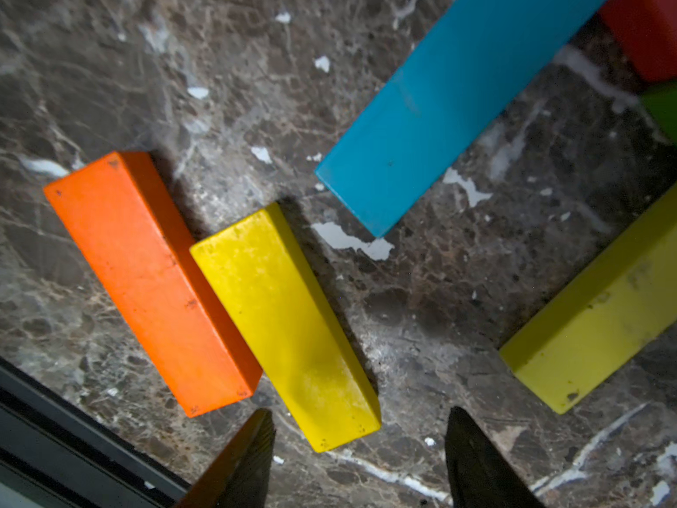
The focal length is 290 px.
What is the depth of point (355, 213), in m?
0.09
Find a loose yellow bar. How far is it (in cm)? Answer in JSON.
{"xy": [286, 324], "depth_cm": 10.3}
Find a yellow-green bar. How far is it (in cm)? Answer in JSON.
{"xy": [638, 293], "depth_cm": 9.9}
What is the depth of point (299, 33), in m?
0.09
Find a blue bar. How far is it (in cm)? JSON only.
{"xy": [448, 98], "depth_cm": 8.4}
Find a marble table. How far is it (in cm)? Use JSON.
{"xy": [77, 76], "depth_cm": 9.5}
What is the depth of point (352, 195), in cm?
9.0
